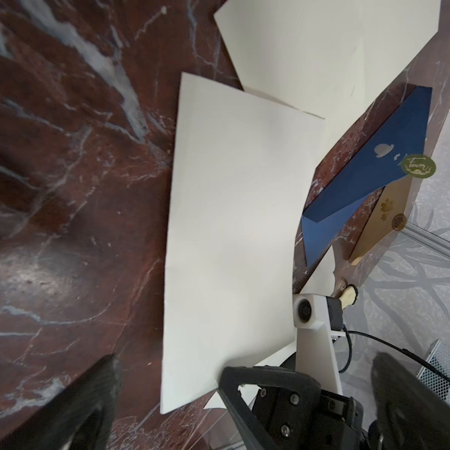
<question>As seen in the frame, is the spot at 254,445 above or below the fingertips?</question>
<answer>below</answer>
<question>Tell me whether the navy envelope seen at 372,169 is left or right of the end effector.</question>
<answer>right</answer>
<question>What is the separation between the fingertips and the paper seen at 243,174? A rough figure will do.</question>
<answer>10 centimeters</answer>
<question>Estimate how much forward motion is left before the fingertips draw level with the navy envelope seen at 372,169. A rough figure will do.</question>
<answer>19 centimeters</answer>
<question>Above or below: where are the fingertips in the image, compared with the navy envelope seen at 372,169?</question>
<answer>below</answer>
